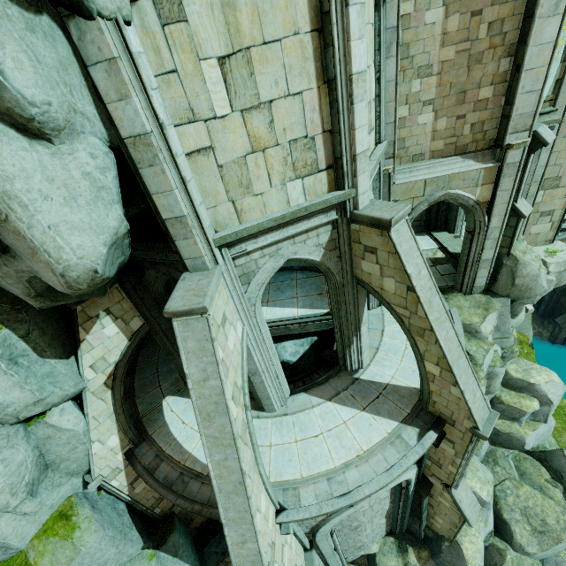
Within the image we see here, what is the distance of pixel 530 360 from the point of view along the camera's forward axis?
1867cm

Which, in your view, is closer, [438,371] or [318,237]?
[318,237]

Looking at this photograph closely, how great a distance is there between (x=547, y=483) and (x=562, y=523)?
2.05 metres

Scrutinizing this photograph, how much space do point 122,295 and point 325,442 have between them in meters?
7.85

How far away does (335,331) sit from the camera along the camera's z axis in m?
9.77

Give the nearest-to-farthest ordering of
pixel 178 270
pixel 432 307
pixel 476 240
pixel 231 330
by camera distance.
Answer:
pixel 231 330 → pixel 432 307 → pixel 178 270 → pixel 476 240

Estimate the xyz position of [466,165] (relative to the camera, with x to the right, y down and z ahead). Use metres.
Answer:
(6.26, -4.00, 9.66)

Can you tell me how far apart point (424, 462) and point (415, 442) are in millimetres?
3617

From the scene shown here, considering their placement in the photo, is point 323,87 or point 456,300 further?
point 456,300

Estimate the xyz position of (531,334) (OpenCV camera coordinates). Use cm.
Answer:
(1770, 369, 2019)

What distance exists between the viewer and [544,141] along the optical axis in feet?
30.0

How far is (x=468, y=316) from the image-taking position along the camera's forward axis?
11984mm

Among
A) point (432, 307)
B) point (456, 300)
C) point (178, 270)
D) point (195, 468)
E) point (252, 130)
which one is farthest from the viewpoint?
point (456, 300)

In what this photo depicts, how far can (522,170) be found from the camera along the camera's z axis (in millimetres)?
10023

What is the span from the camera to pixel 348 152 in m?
6.18

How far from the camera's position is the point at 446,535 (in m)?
13.8

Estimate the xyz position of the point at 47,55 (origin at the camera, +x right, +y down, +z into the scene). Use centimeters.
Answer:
(-300, -290, 360)

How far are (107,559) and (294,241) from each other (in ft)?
41.2

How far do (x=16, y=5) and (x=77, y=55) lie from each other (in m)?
0.81

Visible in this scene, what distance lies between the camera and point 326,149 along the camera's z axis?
245 inches

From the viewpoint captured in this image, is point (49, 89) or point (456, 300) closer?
point (49, 89)

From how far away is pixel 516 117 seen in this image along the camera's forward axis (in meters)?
8.70

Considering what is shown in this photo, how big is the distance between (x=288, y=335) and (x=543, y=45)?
1361cm
